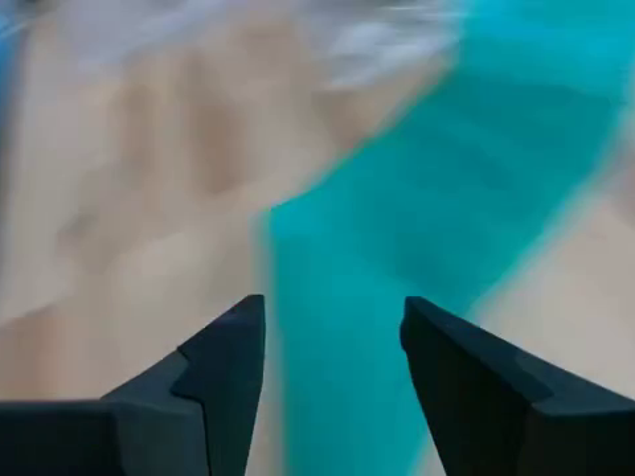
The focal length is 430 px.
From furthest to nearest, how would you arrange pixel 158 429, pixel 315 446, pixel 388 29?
pixel 388 29 > pixel 315 446 > pixel 158 429

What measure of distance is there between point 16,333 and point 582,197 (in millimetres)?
291

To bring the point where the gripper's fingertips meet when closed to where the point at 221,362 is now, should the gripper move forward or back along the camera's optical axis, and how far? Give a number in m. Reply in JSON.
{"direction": "back", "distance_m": 0.040}

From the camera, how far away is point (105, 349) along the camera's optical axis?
0.207m

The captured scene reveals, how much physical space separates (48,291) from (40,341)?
0.030m

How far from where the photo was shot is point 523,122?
0.742 feet

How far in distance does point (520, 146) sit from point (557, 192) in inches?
1.25

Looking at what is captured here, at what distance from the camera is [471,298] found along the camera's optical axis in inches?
7.23

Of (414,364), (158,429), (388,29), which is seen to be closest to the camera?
(158,429)

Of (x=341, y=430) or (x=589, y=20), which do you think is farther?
(x=589, y=20)

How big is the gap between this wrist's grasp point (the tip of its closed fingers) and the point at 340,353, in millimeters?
79

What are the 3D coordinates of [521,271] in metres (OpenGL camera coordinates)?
(0.086, -0.014, -0.185)

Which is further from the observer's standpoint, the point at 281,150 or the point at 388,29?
the point at 388,29

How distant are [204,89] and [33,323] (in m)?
0.185

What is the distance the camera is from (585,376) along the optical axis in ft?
0.525

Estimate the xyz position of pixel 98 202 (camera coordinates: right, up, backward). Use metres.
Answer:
(-0.137, 0.022, -0.262)

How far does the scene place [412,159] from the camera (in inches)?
8.98

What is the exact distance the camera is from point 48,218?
0.870 feet

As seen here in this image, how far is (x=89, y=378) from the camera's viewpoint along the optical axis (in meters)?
0.200

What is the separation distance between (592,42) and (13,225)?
366mm

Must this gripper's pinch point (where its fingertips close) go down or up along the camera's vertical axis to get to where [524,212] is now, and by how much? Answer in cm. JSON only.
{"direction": "up", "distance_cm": 3.1}

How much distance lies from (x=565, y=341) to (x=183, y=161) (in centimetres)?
22.2

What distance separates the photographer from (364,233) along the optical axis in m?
0.210

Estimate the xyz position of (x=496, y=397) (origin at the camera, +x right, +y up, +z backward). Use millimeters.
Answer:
(28, -25, -67)

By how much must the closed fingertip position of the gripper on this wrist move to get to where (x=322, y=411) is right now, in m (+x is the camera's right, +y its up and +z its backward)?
(-0.004, -0.051, -0.062)

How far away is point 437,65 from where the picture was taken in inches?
10.32

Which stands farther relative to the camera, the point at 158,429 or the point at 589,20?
the point at 589,20
